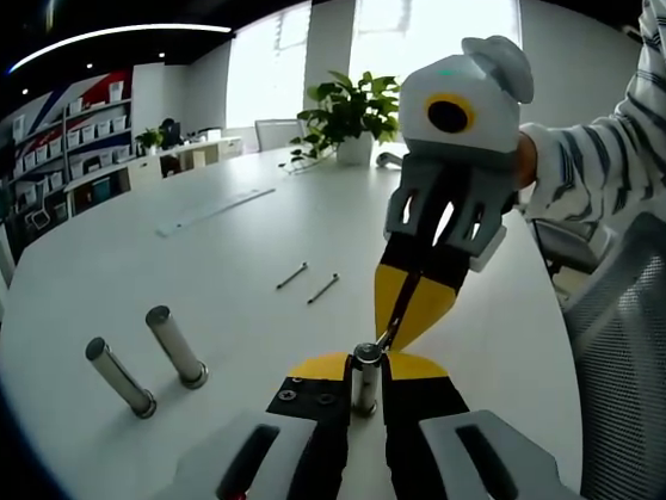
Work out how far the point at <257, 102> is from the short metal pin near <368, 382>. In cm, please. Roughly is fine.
402 centimeters
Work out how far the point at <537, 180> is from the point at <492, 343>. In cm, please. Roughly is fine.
15 centimeters
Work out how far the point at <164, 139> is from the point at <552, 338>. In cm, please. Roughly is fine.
389 centimeters
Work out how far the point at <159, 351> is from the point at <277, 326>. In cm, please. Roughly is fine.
12 centimeters
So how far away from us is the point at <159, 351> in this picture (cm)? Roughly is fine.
17 centimeters
